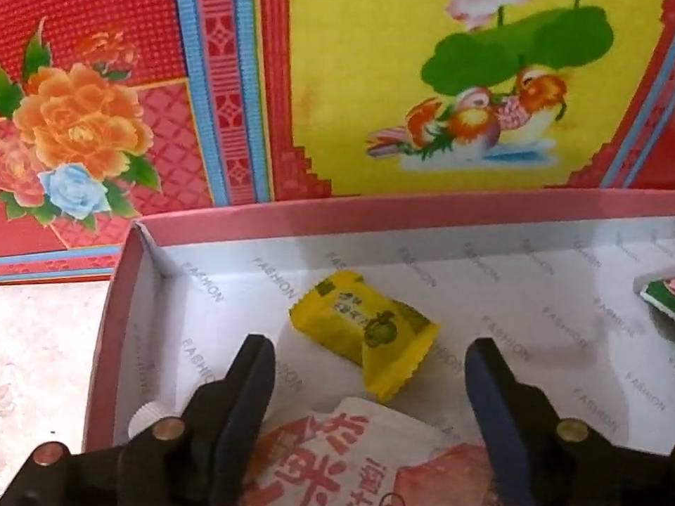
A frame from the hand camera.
Input: Which direction, right or left, gets the shallow pink-rimmed cardboard tray seen at column 543, row 273 over to the small yellow candy?
a: left
b: right
Output: a
Input: Can you confirm whether the small yellow candy is wider than 54 millimeters?
a: No
b: Yes
Output: a
